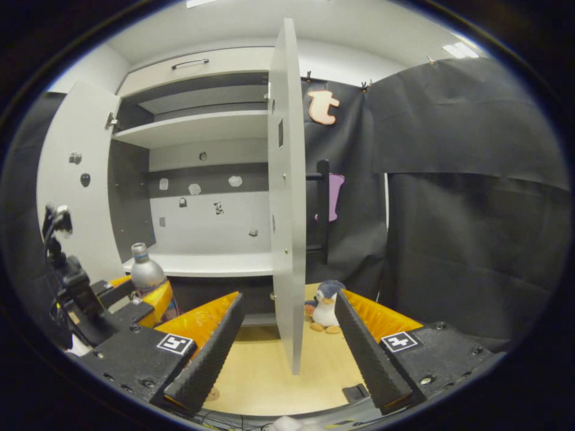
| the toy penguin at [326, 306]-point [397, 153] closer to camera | the toy penguin at [326, 306] |
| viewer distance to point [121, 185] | 0.430 meters |
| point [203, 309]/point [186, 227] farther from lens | point [186, 227] |
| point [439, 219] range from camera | 0.689 meters |
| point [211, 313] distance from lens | 0.106 meters |
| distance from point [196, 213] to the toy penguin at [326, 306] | 0.623 meters |
